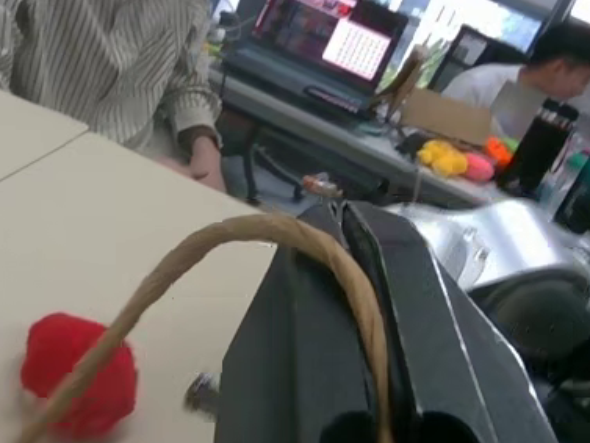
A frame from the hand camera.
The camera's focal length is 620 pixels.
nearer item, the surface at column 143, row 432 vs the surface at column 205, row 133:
surface at column 143, row 432
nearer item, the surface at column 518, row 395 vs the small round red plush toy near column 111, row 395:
surface at column 518, row 395
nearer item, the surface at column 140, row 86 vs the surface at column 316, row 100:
surface at column 140, row 86
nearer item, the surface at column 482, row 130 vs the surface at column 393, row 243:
surface at column 393, row 243
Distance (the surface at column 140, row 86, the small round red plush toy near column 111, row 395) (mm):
762
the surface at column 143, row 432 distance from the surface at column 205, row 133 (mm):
756
